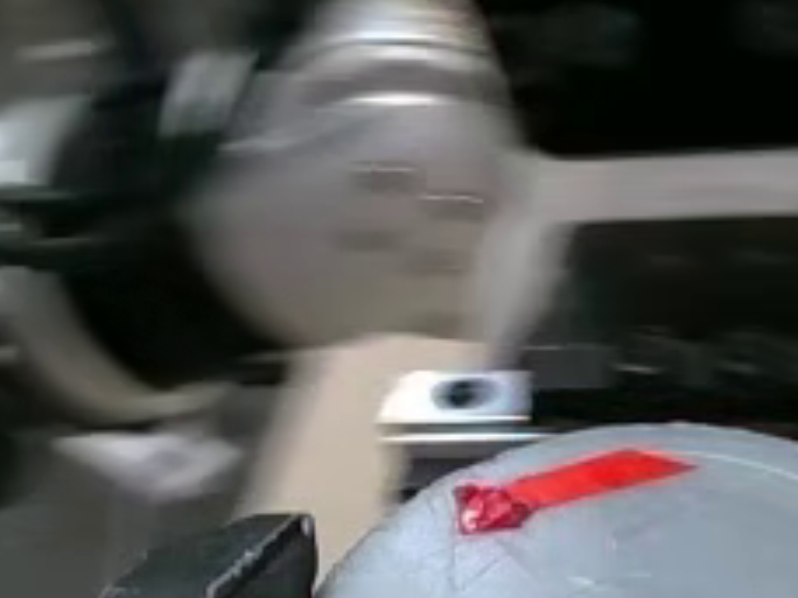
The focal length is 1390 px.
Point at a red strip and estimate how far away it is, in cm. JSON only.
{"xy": [488, 508], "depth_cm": 9.6}
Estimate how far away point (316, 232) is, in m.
0.245
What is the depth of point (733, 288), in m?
0.154
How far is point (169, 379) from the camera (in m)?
0.286
